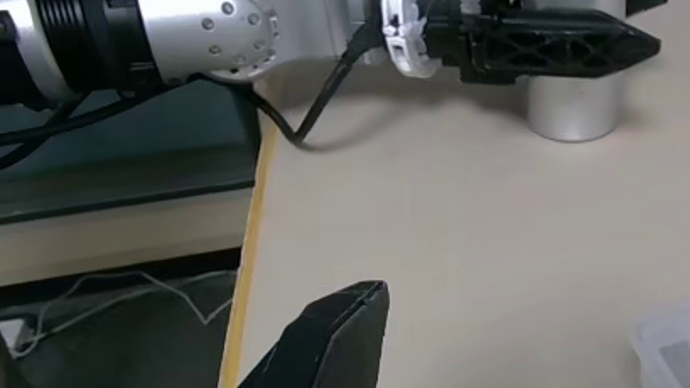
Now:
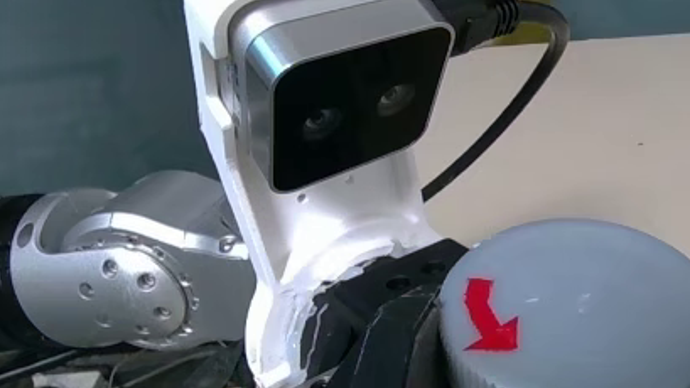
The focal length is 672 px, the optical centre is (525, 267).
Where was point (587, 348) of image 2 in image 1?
out of view
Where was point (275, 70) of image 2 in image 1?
out of view
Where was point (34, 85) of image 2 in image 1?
out of view
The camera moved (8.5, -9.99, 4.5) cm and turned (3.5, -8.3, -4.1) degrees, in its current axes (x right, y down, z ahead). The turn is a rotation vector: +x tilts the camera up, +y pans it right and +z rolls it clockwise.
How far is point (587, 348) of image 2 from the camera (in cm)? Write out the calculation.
In image 1: out of view, so can't triangulate
Depth ≈ 11.0 cm
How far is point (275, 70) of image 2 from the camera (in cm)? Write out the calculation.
In image 1: out of view, so can't triangulate
Depth ≈ 13.8 cm
